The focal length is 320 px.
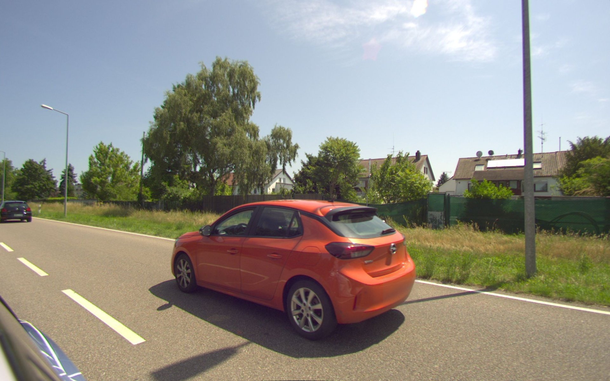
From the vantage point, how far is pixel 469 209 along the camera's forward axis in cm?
1562

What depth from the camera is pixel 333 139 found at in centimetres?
2182

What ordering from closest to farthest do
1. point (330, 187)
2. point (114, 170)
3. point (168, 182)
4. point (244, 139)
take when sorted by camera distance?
point (330, 187) < point (244, 139) < point (168, 182) < point (114, 170)

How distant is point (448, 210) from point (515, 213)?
287 centimetres

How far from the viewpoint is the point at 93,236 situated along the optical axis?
13.7m

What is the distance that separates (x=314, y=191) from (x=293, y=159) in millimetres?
8462

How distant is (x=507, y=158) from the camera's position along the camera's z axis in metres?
47.7

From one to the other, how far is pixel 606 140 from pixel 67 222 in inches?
1598

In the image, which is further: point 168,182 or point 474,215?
point 168,182

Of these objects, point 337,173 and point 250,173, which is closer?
point 337,173

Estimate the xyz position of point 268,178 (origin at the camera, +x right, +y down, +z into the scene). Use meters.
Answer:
(-2.91, -0.98, 29.17)

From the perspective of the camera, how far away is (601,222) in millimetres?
12502

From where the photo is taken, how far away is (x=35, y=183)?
69.6m

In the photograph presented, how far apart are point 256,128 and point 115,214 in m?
14.5

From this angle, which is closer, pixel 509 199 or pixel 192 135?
pixel 509 199

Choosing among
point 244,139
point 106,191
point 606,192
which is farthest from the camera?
point 106,191

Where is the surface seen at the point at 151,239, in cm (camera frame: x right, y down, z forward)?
(-571, 187, 1213)

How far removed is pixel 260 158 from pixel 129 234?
14.7 meters

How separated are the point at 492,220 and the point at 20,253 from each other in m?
18.0

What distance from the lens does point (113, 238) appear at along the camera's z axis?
12519mm

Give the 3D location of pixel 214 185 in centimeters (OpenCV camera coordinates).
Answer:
(-853, -39, 3147)

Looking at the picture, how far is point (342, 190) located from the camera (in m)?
22.7

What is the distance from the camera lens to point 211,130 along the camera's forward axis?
26.2 metres
